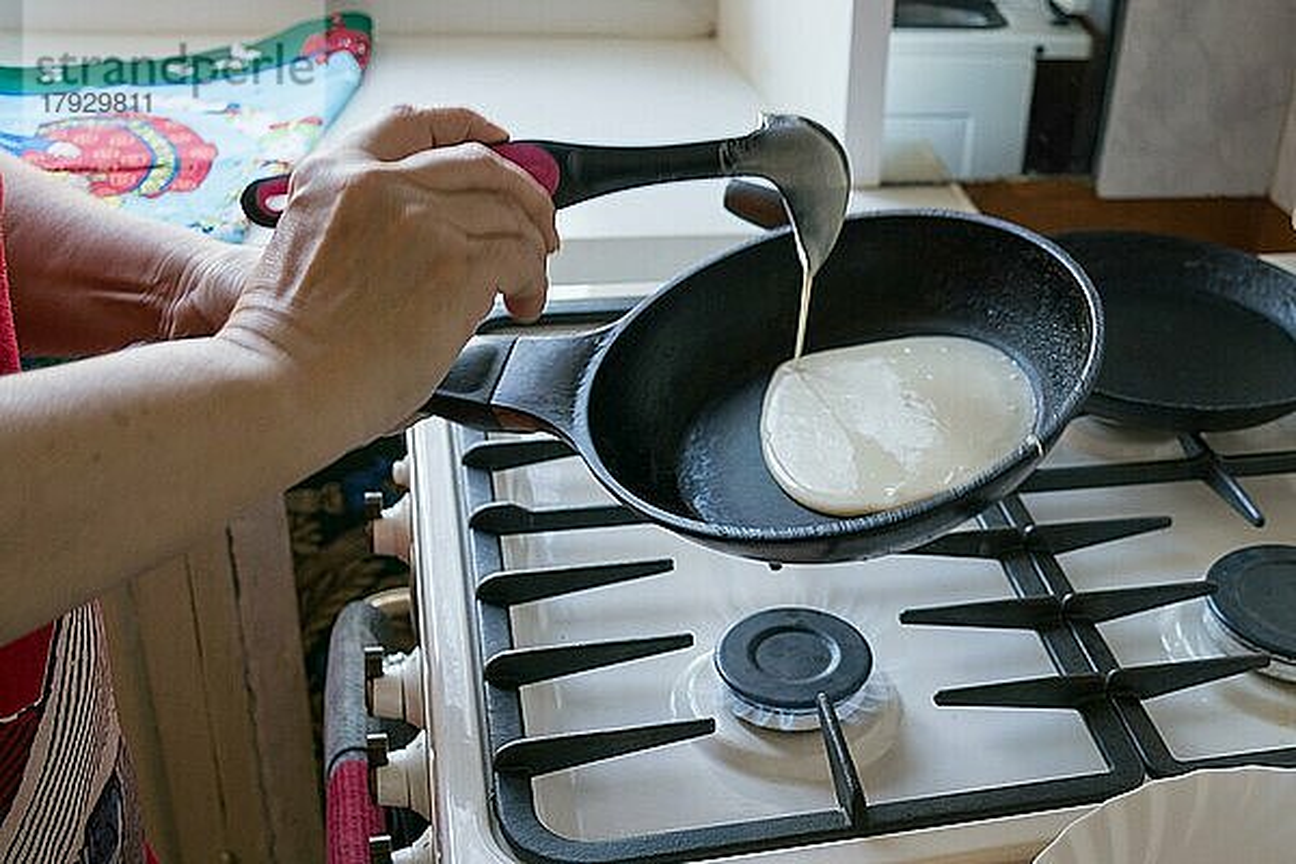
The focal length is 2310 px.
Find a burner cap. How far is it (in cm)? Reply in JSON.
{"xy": [793, 659], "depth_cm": 102.8}
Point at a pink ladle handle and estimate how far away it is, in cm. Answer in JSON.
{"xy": [515, 152], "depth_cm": 103.4}
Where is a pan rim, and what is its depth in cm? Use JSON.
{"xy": [871, 519], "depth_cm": 96.4}
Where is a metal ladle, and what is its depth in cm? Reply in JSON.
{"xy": [631, 167], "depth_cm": 104.9}
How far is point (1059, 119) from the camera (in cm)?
146.7
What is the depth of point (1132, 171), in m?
1.47
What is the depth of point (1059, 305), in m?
1.12
